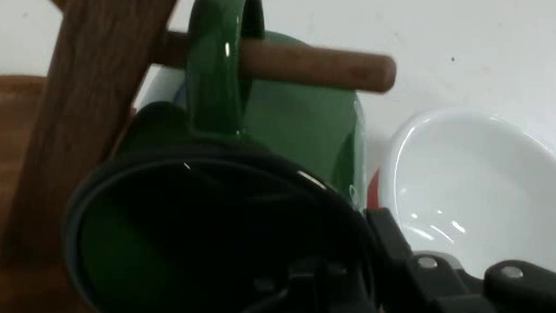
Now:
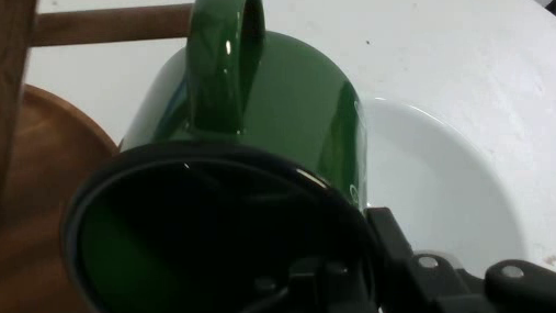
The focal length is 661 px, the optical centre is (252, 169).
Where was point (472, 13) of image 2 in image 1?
[552, 37]
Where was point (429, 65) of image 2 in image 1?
[511, 86]
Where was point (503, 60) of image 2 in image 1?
out of view
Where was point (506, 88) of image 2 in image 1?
out of view
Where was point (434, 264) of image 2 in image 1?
on the gripper
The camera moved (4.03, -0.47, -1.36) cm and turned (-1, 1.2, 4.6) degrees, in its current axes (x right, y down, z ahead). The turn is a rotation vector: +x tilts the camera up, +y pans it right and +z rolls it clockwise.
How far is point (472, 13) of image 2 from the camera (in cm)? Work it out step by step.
Same point in image 1: (552, 37)
Lens distortion: small
Corrected for the turn = (552, 37) rotated by (1, -1.2, -4.6) degrees = (525, 3)
Parallax in x = 525 - 472 = 53 px
Pixels from centre = 525 - 252 = 273 px
Depth = (focal length × move right - pixels from centre × move ahead) / parallax = (661 × 4.03 - 273 × (-1.36)) / 53 = (2663.83 - (-371.28)) / 53 = 3035.11 / 53 = 57.3 cm
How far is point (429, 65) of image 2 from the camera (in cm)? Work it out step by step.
Same point in image 1: (511, 86)
Lens distortion: small
Corrected for the turn = (511, 86) rotated by (1, -1.2, -4.6) degrees = (488, 55)
Parallax in x = 488 - 429 = 59 px
Pixels from centre = 488 - 252 = 236 px
Depth = (focal length × move right - pixels from centre × move ahead) / parallax = (661 × 4.03 - 236 × (-1.36)) / 59 = (2663.83 - (-320.96)) / 59 = 2984.79 / 59 = 50.6 cm
